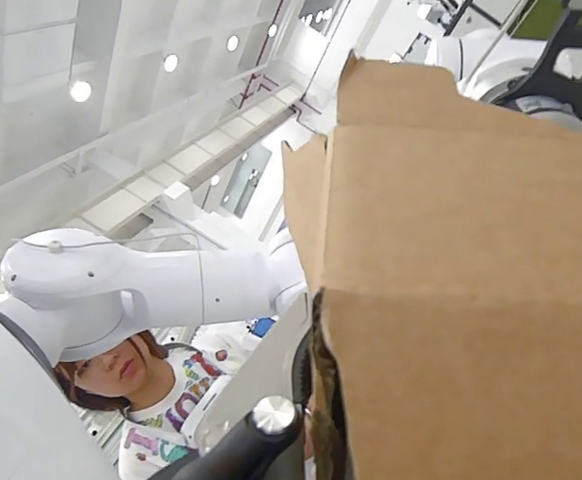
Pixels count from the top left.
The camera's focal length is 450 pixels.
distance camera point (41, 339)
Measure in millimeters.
About 450 millimeters

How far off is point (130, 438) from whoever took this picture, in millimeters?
About 849 millimeters

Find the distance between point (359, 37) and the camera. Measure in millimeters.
About 5845 millimeters

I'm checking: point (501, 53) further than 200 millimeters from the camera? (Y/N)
Y

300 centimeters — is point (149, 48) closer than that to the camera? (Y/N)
N

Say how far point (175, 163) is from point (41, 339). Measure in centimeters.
About 585.9 centimeters

